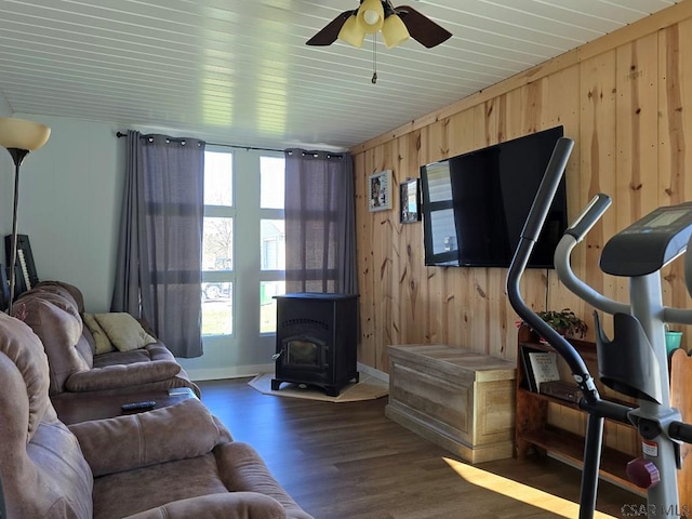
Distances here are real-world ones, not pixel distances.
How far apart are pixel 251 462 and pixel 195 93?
2961 millimetres

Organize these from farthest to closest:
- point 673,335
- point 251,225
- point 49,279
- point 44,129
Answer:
point 251,225 > point 49,279 > point 44,129 > point 673,335

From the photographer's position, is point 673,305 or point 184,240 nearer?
point 673,305

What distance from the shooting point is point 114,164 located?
477 cm

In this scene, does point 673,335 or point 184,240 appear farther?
point 184,240

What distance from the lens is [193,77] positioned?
137 inches

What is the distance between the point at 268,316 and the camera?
5480 mm

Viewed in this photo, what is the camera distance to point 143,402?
239 centimetres

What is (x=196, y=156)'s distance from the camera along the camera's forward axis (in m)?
4.97

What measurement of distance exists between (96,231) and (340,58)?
2952mm

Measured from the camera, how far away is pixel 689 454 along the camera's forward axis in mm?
2256

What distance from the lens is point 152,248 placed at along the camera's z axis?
479cm

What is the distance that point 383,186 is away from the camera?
504 centimetres

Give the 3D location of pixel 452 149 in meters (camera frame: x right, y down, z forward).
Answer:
(0.87, -0.89, 4.06)

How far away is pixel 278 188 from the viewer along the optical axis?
5.50m

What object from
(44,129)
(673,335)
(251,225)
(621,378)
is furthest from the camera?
(251,225)

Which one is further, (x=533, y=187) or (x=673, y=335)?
(x=533, y=187)

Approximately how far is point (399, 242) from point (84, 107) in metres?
3.02

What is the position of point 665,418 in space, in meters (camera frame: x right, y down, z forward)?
(0.63, 0.31, 0.98)

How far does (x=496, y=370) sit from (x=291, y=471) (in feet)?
4.59

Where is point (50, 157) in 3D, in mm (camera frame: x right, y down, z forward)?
(-2678, -925, 4523)

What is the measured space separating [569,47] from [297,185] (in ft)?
10.2

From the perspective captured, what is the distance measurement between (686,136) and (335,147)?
12.3 feet
